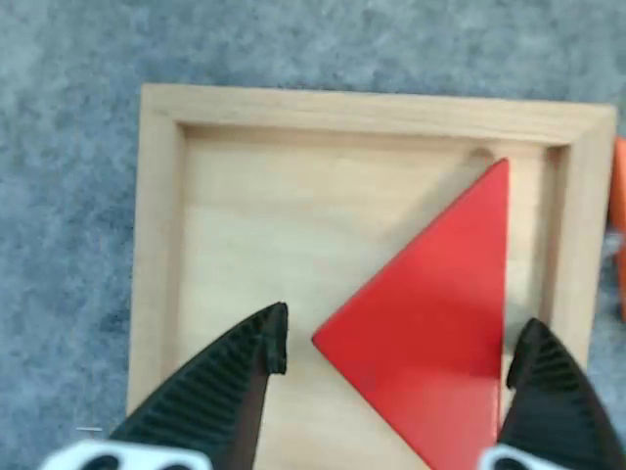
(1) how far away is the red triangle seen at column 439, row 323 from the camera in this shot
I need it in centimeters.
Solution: approx. 11.7 centimeters
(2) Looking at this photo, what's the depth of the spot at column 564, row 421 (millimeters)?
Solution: approx. 82 millimeters
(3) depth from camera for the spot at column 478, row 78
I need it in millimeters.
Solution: approx. 117 millimeters
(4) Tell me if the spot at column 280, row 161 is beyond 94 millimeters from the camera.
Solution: yes
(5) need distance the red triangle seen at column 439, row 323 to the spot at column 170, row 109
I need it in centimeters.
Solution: approx. 9.3 centimeters
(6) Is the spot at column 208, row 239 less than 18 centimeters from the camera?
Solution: yes
